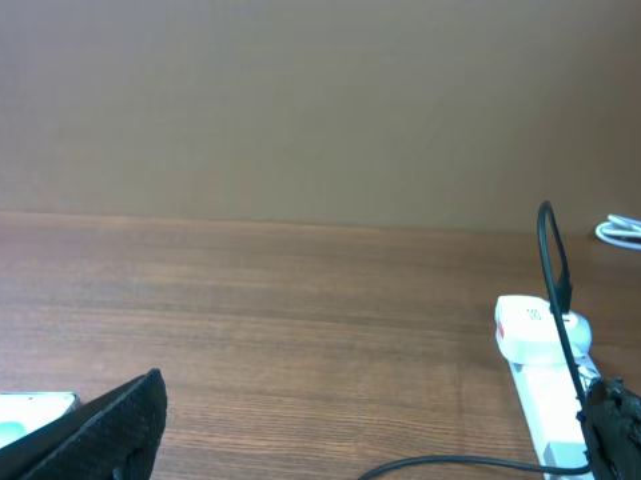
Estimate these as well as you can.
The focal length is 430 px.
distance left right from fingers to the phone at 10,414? 264 mm to the left
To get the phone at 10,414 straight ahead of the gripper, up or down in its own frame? down
